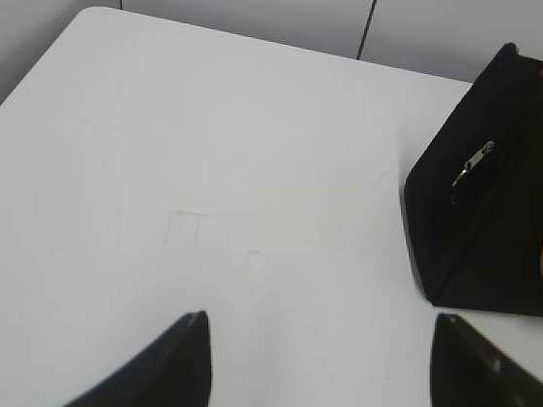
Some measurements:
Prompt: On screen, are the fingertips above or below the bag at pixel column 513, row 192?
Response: below

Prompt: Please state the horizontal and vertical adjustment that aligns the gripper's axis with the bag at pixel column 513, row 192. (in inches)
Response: right: 5in, down: 1in

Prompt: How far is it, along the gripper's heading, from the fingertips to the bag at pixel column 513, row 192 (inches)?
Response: 8in

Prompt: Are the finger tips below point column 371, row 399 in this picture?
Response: no

